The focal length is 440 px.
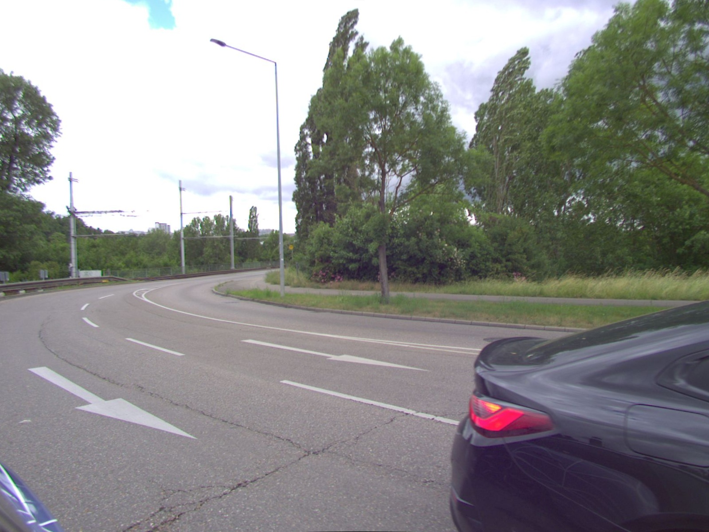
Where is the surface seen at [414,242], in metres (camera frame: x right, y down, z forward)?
(3.23, -1.25, 23.81)

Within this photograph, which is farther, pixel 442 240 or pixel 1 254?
pixel 1 254

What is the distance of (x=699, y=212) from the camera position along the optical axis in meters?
31.9

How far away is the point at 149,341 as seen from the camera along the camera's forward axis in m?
10.2

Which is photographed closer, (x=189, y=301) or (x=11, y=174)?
(x=189, y=301)

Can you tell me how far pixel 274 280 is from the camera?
33143 millimetres

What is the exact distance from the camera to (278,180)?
2128 centimetres

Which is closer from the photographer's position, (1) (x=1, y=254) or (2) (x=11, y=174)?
(1) (x=1, y=254)

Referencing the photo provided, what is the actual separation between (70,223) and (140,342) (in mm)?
44248

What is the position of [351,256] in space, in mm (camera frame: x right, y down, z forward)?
(-165, -524, 25179)

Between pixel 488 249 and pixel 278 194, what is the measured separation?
494 inches

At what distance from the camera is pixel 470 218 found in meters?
28.4

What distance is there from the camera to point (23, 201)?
1991 inches

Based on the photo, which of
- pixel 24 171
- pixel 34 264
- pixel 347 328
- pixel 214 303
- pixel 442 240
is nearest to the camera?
pixel 347 328

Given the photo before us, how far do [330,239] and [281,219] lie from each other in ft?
25.5

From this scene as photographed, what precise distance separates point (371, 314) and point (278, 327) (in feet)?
12.2

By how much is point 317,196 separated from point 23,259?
35.4 m

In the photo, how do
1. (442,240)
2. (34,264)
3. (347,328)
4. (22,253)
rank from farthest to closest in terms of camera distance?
(22,253) > (34,264) > (442,240) > (347,328)

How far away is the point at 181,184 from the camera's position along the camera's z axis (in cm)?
6251

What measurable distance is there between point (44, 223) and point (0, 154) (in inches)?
333

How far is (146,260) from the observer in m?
71.1

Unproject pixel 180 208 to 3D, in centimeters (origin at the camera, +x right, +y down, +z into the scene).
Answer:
(-2438, -784, 6228)

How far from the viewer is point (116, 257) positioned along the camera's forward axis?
6852 cm
